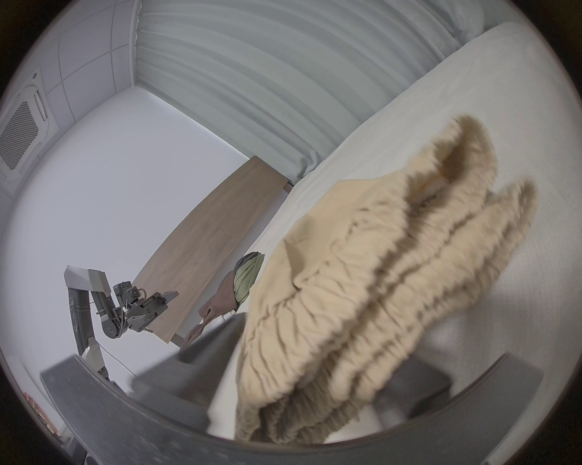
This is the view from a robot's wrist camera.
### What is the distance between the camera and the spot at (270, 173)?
The depth is 131.0 cm.

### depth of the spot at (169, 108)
Estimated at 111.0 cm.

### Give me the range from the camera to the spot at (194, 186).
It's 106.4 cm away.

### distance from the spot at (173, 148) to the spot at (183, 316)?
Approximately 130.9 cm.

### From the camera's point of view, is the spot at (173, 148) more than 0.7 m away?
yes

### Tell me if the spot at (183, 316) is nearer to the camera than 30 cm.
no

